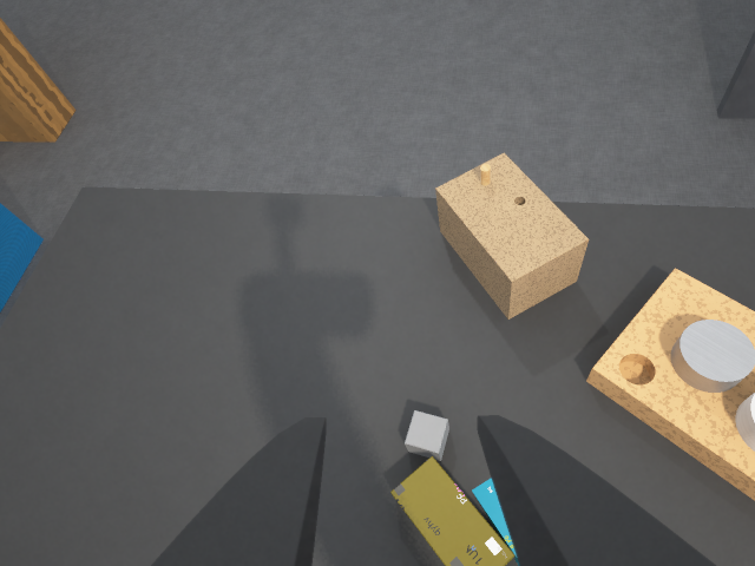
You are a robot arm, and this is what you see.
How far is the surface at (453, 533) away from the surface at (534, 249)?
0.248 metres

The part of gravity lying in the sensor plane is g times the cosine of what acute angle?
57°

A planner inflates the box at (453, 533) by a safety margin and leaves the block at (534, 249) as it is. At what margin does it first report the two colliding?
0.158 metres

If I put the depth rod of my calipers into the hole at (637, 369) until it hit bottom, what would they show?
0.017 metres

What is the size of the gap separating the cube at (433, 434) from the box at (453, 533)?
0.004 metres

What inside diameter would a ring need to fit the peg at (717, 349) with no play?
0.054 metres

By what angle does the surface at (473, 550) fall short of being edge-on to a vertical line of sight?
90°

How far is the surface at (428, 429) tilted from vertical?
90°

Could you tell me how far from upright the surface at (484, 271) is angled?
0°

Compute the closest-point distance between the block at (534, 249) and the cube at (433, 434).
0.124 metres

